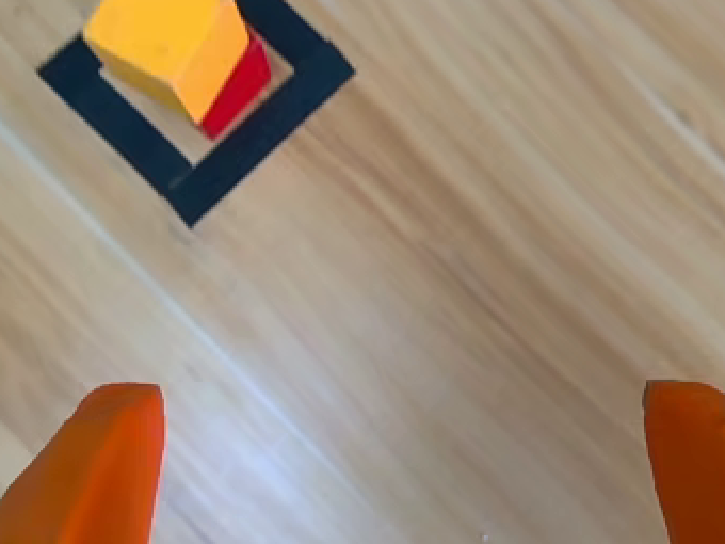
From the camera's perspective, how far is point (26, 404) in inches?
14.33

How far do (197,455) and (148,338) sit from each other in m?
0.056

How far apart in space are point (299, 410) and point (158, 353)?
6.7 centimetres

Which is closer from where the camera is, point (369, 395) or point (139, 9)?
point (139, 9)

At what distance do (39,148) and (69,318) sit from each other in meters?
0.078

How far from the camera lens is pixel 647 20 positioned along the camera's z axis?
386 millimetres

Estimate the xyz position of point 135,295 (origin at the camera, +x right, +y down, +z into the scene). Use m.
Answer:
(-0.100, 0.011, 0.371)

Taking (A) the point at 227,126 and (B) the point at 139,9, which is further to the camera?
(A) the point at 227,126

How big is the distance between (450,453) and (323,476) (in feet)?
0.185

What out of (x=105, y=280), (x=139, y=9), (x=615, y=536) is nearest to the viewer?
(x=139, y=9)

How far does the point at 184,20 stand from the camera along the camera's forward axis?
30.6cm

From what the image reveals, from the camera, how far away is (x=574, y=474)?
354 millimetres

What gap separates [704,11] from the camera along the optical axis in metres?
0.386

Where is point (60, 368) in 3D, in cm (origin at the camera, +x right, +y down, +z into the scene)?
(-13.3, 4.3, 36.6)

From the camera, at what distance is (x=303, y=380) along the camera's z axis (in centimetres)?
36.3

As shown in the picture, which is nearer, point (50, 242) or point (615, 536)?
point (615, 536)

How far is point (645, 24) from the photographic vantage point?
386 mm

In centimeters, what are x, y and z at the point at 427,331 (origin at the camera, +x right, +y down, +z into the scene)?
(2.8, 2.7, 36.6)

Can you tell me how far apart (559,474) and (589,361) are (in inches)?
2.01

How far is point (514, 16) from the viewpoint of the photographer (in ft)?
1.273

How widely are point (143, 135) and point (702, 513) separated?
1.036 ft

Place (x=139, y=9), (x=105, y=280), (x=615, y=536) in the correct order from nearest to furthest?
1. (x=139, y=9)
2. (x=615, y=536)
3. (x=105, y=280)

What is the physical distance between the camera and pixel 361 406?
14.21 inches
